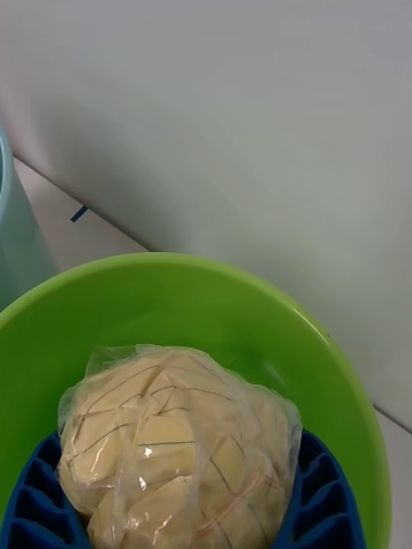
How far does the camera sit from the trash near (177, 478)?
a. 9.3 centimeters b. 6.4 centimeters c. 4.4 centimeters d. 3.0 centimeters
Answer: a.
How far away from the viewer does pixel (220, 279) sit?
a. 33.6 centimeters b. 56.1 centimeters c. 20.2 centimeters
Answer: c.
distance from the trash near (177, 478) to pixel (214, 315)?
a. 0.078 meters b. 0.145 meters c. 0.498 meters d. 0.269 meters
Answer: b.
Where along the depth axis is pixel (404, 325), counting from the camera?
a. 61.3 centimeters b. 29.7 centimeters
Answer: b.
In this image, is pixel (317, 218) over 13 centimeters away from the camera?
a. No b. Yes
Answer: b.
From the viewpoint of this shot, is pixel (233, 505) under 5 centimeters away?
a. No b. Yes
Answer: a.
